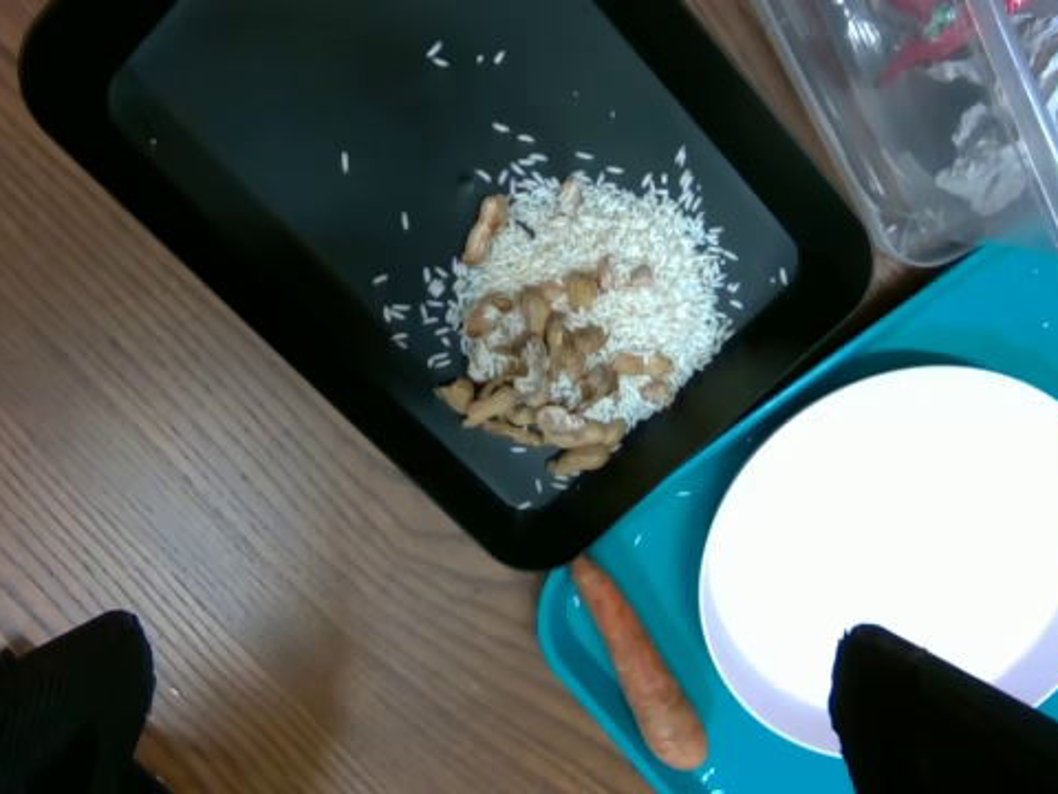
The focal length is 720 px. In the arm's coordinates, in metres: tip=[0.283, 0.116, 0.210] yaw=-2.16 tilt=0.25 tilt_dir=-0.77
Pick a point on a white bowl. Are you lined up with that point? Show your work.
White bowl: pixel (920, 517)
Spot straight below the gripper: (468, 375)
Error right in the picture ≈ 0.205 m
Error up in the picture ≈ -0.064 m
Picture right, in the arm's axes = (cos(yaw), sin(yaw)) = (cos(-2.16), sin(-2.16)) = (-0.556, -0.831)
Picture up, in the arm's axes = (-sin(yaw), cos(yaw)) = (0.831, -0.556)
Move = error right × picture right + error up × picture up = 0.205 × (-0.556, -0.831) + (-0.064) × (0.831, -0.556) = (-0.167, -0.135) m
Goal = tip + move = (0.283, 0.116) + (-0.167, -0.135) = (0.116, -0.019) m
Length of the move = √((-0.167)² + (-0.135)²) = 0.215 m
Lined up (within 0.02 m)? 0.215 ≥ 0.02, so no
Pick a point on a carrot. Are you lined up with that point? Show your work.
Carrot: pixel (671, 726)
Spot straight below the gripper: (468, 375)
Error right in the picture ≈ 0.091 m
Error up in the picture ≈ -0.154 m
Picture right, in the arm's axes = (cos(yaw), sin(yaw)) = (cos(-2.16), sin(-2.16)) = (-0.556, -0.831)
Picture up, in the arm's axes = (-sin(yaw), cos(yaw)) = (0.831, -0.556)
Move = error right × picture right + error up × picture up = 0.091 × (-0.556, -0.831) + (-0.154) × (0.831, -0.556) = (-0.179, 0.010) m
Goal = tip + move = (0.283, 0.116) + (-0.179, 0.010) = (0.104, 0.126) m
Length of the move = √((-0.179)² + 0.010²) = 0.179 m
Lined up (within 0.02 m)? 0.179 ≥ 0.02, so no
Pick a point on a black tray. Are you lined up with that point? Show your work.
Black tray: pixel (206, 98)
Spot straight below the gripper: (468, 375)
Error right in the picture ≈ -0.103 m
Error up in the picture ≈ 0.107 m
Picture right, in the arm's axes = (cos(yaw), sin(yaw)) = (cos(-2.16), sin(-2.16)) = (-0.556, -0.831)
Picture up, in the arm's axes = (-sin(yaw), cos(yaw)) = (0.831, -0.556)
Move = error right × picture right + error up × picture up = -0.103 × (-0.556, -0.831) + 0.107 × (0.831, -0.556) = (0.146, 0.026) m
Goal = tip + move = (0.283, 0.116) + (0.146, 0.026) = (0.429, 0.142) m
Length of the move = √(0.146² + 0.026²) = 0.148 m
Lined up (within 0.02 m)? 0.148 ≥ 0.02, so no
